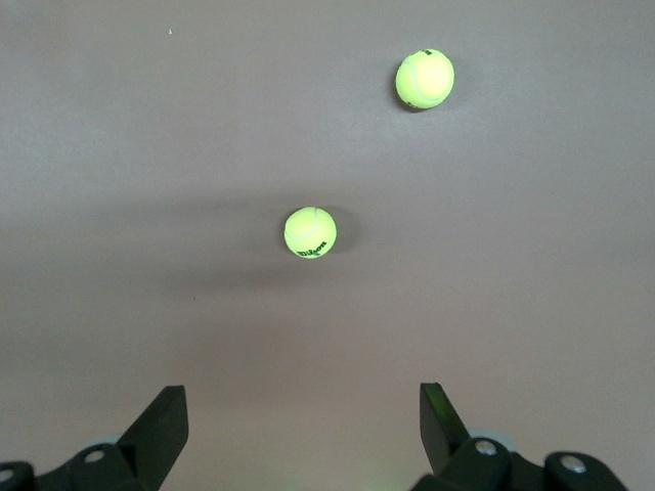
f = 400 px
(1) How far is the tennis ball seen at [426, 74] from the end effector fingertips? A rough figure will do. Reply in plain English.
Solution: Distance from the fingertips to the tennis ball seen at [426, 74]: 16 in.
